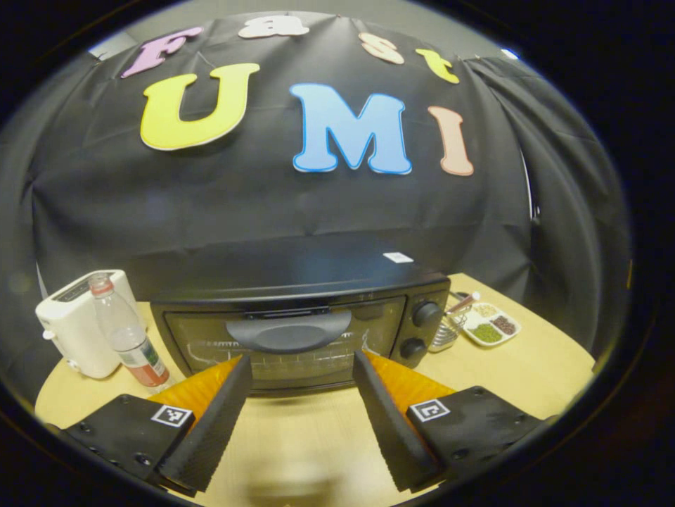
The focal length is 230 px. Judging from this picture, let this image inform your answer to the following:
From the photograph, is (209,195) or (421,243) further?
(421,243)

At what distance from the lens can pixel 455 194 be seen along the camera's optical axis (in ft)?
2.376

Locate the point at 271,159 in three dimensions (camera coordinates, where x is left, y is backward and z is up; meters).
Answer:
(0.160, -0.512, 0.276)

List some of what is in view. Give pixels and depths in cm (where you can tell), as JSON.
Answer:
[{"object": "door handle", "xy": [289, 334], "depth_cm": 18.6}, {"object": "white toaster", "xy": [72, 327]}, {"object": "water bottle", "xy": [129, 345]}, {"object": "black electric oven", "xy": [295, 302], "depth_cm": 20.4}]

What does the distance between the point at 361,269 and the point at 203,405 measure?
0.238m

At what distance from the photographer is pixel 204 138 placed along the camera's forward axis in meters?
0.427

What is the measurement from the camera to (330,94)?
50.7 centimetres

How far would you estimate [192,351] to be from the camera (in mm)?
199

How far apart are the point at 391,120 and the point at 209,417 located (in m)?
0.803

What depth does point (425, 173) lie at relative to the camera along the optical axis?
66.2 cm

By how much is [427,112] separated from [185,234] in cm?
91.8

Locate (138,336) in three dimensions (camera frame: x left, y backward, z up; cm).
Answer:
(24.7, -18.3, -12.3)

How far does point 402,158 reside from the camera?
0.627 m

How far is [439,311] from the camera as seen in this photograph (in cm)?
25.0

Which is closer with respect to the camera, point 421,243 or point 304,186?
point 304,186

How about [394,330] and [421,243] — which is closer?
[394,330]

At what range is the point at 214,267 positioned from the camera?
26.3cm

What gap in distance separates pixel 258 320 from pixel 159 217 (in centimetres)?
48.8
